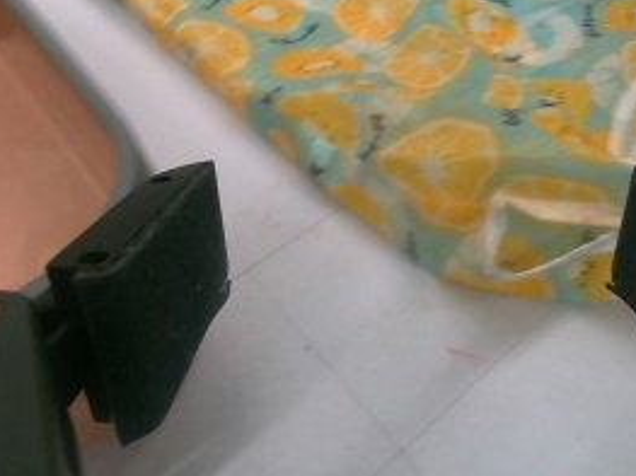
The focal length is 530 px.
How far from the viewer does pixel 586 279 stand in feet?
0.60

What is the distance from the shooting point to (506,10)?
11.74 inches

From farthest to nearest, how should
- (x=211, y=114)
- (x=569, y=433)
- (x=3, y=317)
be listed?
(x=211, y=114), (x=569, y=433), (x=3, y=317)

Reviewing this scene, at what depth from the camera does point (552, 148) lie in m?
0.18

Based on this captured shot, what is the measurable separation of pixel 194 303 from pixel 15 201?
184 mm

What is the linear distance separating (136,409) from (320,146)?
0.16 metres

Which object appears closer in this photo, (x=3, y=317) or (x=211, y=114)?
(x=3, y=317)

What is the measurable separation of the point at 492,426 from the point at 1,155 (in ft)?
0.80

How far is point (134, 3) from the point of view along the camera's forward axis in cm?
30.9

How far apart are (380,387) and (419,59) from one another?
16.6 cm

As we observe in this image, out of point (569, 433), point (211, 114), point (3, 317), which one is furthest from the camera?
point (211, 114)

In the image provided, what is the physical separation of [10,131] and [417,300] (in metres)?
0.21

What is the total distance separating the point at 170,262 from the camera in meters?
0.09

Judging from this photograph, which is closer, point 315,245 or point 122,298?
point 122,298

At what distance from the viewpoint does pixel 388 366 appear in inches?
7.44

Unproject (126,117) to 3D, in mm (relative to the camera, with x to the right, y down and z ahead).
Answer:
(-93, -59, 273)

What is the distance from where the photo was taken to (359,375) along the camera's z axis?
188 millimetres

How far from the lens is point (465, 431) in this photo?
0.568ft

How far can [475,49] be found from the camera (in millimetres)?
261

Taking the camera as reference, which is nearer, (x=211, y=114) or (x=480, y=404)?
(x=480, y=404)

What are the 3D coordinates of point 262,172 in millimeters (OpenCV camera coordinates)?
(-24, -30, 247)

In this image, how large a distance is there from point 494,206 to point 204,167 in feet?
0.38

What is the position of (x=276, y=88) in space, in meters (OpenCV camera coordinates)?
(-0.018, -0.069, 0.247)
